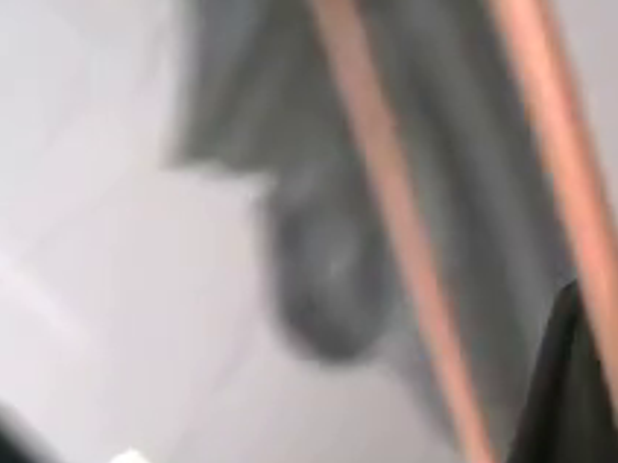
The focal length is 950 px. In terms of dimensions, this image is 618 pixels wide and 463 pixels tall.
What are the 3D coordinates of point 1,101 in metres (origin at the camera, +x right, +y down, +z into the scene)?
(-0.495, -0.214, 1.790)

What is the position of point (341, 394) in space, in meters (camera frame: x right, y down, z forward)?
(0.048, 0.217, 1.280)

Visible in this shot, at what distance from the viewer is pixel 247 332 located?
1.372m

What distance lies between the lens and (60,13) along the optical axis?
187.9 centimetres

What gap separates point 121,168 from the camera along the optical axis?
5.300ft

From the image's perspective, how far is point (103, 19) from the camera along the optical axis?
6.017 ft

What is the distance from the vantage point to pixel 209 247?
1474 mm

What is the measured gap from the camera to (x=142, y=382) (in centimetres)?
137.6

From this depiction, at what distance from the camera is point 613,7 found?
1.544 metres

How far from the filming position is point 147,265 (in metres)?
1.492

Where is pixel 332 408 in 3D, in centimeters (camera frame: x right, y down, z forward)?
(3.5, 23.3, 125.9)

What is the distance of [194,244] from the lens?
1486 millimetres
